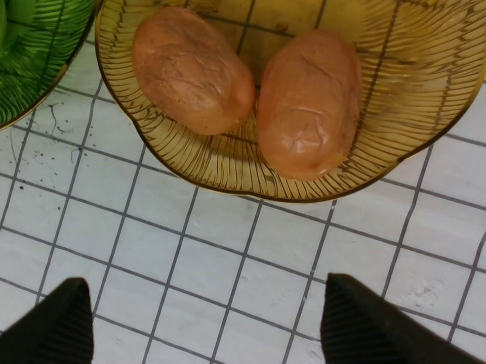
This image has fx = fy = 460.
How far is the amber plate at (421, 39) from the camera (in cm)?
28.8
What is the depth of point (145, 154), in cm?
35.1
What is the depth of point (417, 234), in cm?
31.3
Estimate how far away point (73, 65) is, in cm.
36.2
